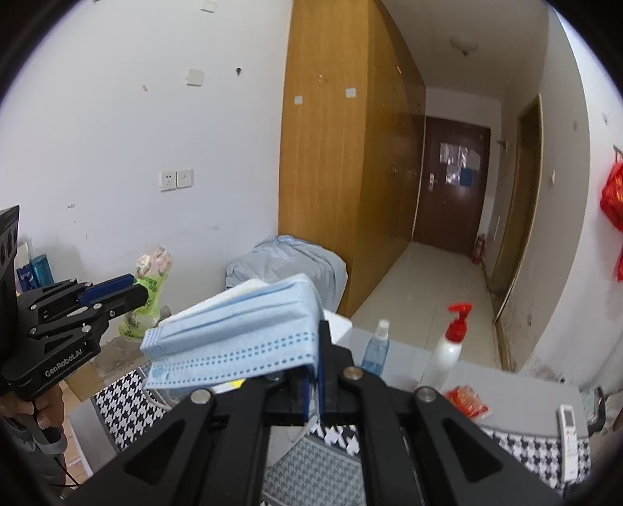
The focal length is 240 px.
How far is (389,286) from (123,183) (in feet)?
7.332

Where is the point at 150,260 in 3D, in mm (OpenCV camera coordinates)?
(-142, -4, 176)

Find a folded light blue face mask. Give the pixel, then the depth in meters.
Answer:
[241, 335], 0.090 meters

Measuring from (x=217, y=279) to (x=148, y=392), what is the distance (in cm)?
107.9

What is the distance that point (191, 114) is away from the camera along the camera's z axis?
0.864m

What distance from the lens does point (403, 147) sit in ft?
6.453

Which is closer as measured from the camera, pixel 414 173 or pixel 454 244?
pixel 414 173

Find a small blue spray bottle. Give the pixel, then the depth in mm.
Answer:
[376,346], 347 mm

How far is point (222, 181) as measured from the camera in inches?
46.19

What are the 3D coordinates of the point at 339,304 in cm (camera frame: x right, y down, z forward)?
(19.0, 26.8, 159.8)

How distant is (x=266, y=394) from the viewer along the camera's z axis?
0.069 meters

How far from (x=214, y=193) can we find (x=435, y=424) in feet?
4.283

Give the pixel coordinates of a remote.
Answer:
(569, 428)

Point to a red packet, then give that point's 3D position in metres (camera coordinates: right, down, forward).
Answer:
(467, 401), at (0.263, 0.230, 0.289)

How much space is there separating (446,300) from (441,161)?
2.174 m

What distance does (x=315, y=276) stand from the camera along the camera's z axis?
1281 mm

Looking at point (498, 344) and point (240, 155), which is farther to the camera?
point (498, 344)

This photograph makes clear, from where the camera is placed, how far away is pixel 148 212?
86.3 cm

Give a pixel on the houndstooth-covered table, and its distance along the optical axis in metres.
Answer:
[129, 401], 0.268 metres

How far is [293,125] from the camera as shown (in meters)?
1.353

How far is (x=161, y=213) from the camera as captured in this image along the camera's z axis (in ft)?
3.036

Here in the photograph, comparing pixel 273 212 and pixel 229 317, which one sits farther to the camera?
pixel 273 212
